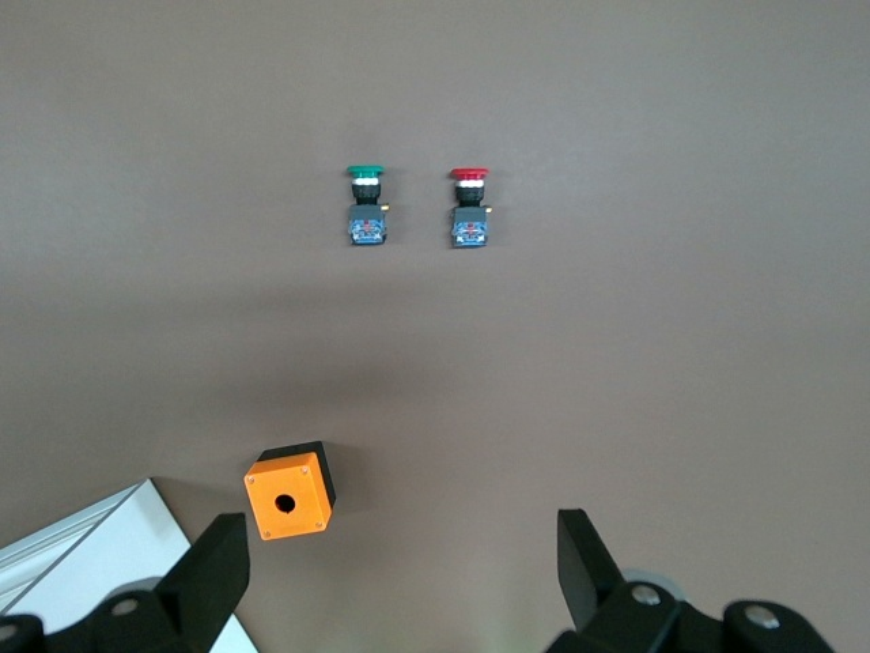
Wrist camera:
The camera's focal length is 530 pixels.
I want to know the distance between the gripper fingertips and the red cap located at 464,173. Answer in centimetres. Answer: Around 41.8 centimetres to the red cap located at 464,173.
